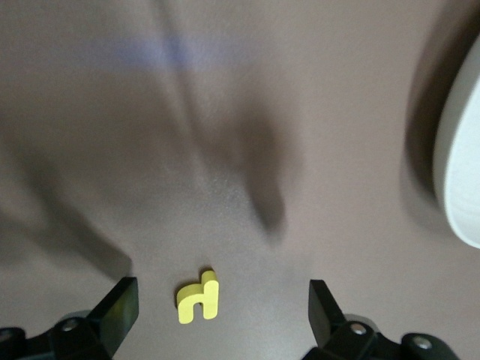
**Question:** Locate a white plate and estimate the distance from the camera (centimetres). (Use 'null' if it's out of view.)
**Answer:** <459, 166>, 17.1 cm

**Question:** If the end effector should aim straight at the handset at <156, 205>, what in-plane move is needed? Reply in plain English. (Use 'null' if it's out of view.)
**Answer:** null

